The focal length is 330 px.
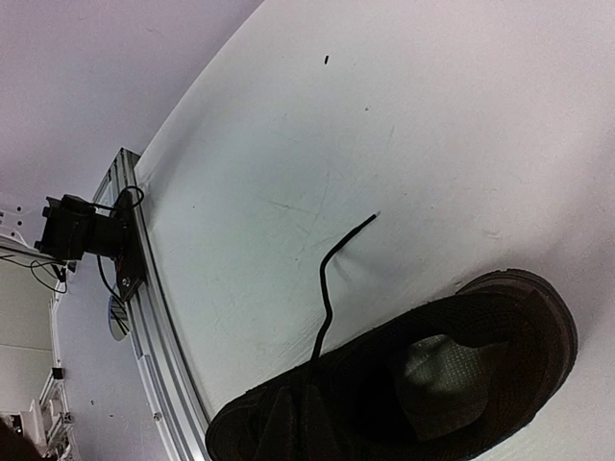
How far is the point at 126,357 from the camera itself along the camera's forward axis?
16.54 inches

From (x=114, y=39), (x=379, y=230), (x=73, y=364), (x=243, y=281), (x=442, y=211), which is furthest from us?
(x=73, y=364)

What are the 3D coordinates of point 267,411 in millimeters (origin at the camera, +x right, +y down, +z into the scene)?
(-20, 112, 184)

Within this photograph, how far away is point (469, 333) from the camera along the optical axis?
105mm

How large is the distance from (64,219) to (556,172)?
53.0 centimetres

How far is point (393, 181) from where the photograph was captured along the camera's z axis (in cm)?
25.4

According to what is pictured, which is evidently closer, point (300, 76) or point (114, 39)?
point (300, 76)

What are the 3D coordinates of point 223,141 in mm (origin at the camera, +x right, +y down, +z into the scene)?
(-99, -115, 407)

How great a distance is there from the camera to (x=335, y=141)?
0.980 feet

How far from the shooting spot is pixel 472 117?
22.4 cm

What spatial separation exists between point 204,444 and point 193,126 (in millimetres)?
427

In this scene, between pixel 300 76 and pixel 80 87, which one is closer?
pixel 300 76

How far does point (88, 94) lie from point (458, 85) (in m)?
0.549

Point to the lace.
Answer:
(324, 278)

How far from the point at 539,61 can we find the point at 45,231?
0.569 m

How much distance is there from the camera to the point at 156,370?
0.367 m

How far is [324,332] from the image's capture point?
258mm

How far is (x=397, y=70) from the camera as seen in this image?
276mm
